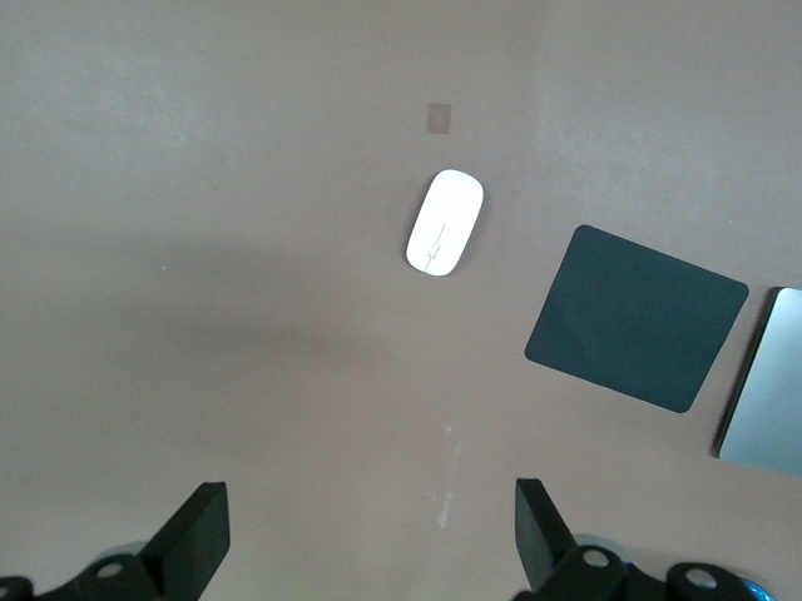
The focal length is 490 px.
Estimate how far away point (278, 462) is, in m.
0.59
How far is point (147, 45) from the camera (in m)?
0.50
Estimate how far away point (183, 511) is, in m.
0.13
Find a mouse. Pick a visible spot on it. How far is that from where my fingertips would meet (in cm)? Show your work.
Where the fingertips would meet: at (374, 489), depth ≈ 16.4 cm
Mouse: at (453, 203), depth ≈ 51.5 cm
Forward = object depth − fingertip depth = 51.5 − 16.4 = 35.1 cm
Right of the fingertips ≈ 6.1 cm
Down from the fingertips ≈ -17.1 cm
Straight-line distance = √(forward² + right² + down²) = √(35.1² + 6.1² + (-17.1)²) = 39.5 cm
